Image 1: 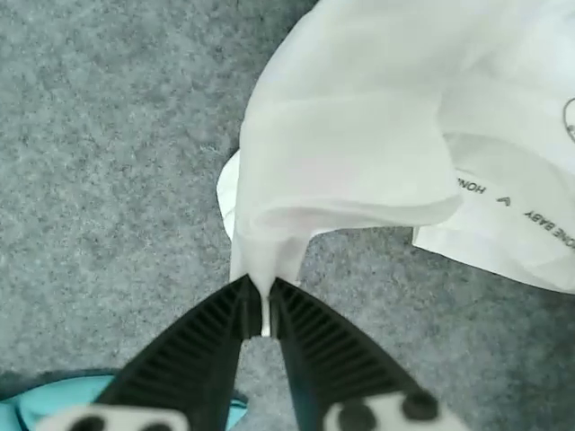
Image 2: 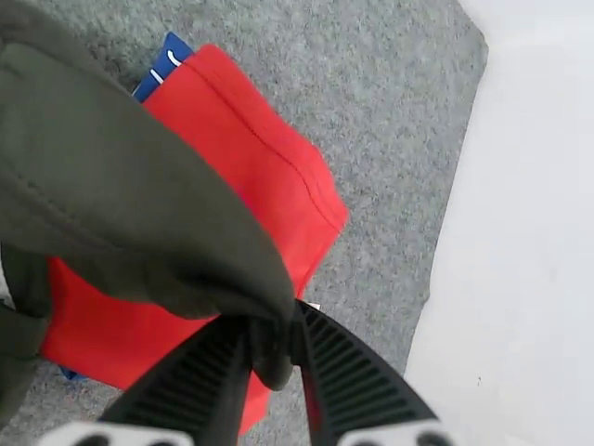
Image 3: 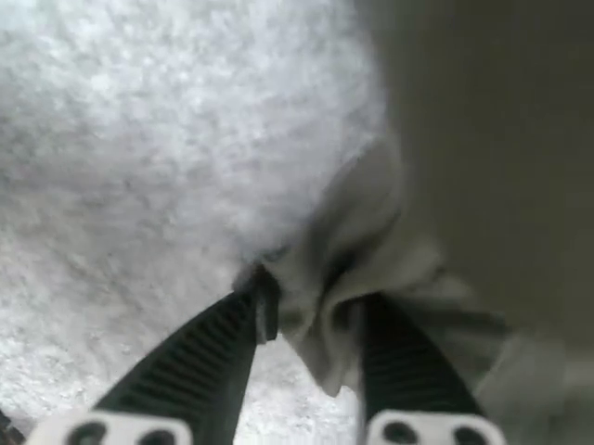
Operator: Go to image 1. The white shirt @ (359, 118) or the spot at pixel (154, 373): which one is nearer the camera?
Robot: spot at pixel (154, 373)
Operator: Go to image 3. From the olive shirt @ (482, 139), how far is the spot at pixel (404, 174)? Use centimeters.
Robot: 2.0
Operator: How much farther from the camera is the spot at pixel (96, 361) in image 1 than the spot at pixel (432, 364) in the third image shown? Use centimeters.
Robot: 14.2
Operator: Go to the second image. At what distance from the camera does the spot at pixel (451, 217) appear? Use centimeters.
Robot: 42.5
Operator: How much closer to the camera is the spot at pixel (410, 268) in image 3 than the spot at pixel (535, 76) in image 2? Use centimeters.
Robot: 27.7
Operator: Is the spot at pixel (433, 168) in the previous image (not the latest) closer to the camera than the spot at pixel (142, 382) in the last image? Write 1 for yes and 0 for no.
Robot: 0
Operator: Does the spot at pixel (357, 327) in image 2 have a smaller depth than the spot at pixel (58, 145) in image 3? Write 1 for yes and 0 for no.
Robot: 0
